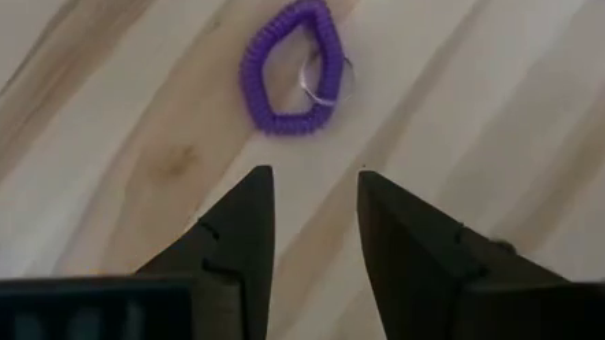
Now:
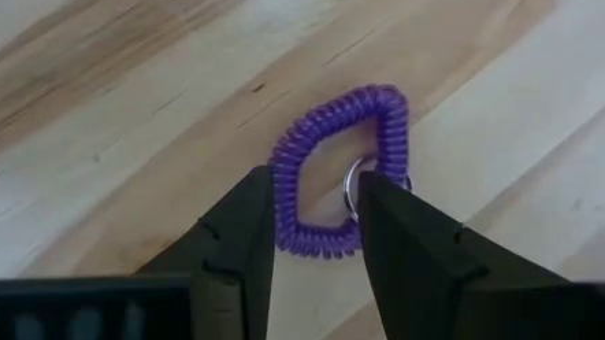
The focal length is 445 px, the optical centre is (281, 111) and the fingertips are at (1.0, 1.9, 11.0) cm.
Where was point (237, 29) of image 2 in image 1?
out of view
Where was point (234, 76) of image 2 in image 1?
[197, 19]
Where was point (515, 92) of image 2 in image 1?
out of view
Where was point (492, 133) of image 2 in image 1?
[406, 16]
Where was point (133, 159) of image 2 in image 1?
[144, 98]
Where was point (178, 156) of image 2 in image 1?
[174, 87]
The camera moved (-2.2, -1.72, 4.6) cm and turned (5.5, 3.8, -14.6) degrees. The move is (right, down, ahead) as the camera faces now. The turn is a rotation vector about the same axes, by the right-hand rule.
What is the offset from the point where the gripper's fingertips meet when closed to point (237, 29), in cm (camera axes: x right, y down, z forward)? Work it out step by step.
In image 1: out of view, so can't triangulate
Depth ≈ 11.7 cm
Right of the camera = (x − centre x) × depth / focal length = (237 − 281) × 11.7 / 445 = -1.2 cm
Down from the camera = (y − centre y) × depth / focal length = (29 − 111) × 11.7 / 445 = -2.2 cm
Offset = (right, down, depth) − fingertips = (-1.2, -2.2, 11.7) − (1.0, 1.9, 11.0) = (-2.2, -4.1, 0.7) cm
Between the fingers? no
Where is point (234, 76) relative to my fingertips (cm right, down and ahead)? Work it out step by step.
In image 1: (197, 19)
Lens distortion: small
Corrected for the turn = (197, 19) rotated by (-5.5, -3.8, 14.6) degrees = (189, 40)
Parallax in x = 189 − 234 = -45 px
Pixels from centre = 189 − 281 = -92 px
Depth = (focal length × move right − pixels from centre × move ahead) / parallax = (445 × (-2.2) − (-92) × 4.6) / (-45) = (-979 − (-423.2)) / (-45) = -555.8 / (-45) = 12.4 cm
Right of the camera = (x − centre x) × depth / focal length = (234 − 281) × 12.4 / 445 = -1.3 cm
Down from the camera = (y − centre y) × depth / focal length = (76 − 111) × 12.4 / 445 = -1.0 cm
Offset = (right, down, depth) − fingertips = (-1.3, -1.0, 12.4) − (1.0, 1.9, 11.0) = (-2.3, -2.9, 1.4) cm
Between the fingers? no
